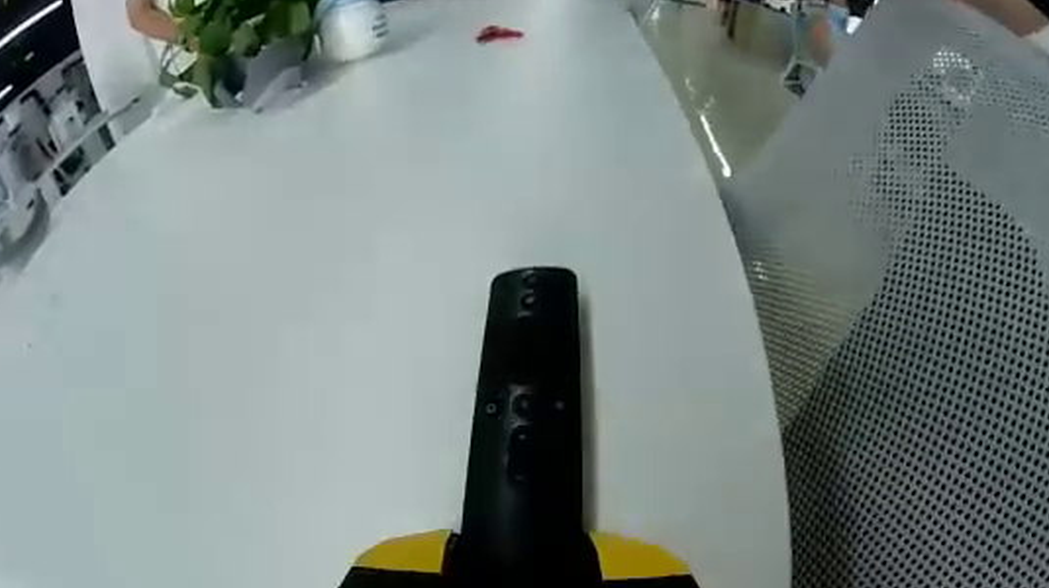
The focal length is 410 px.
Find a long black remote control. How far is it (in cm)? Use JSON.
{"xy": [516, 553], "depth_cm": 9.8}
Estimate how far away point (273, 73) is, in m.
0.37
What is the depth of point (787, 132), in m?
0.19
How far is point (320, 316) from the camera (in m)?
0.18
